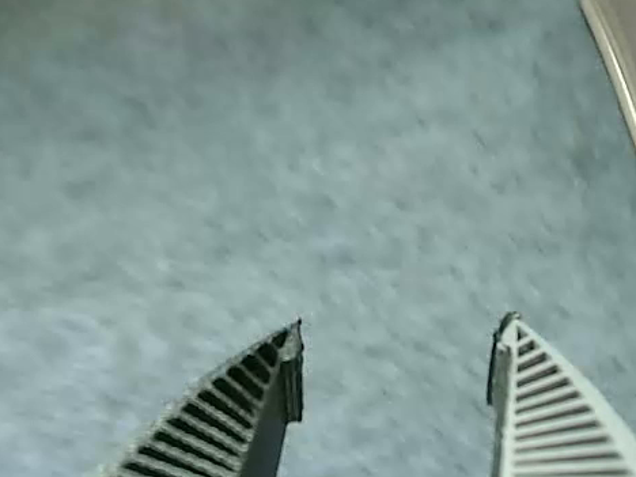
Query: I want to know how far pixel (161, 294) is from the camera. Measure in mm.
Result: Close to 224 millimetres.
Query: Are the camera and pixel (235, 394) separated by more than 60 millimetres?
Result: yes
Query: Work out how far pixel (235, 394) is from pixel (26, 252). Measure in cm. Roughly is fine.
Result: Looks like 18 centimetres.
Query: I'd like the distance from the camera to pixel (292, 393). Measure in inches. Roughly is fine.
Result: Approximately 5 inches.
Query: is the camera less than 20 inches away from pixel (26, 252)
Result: yes
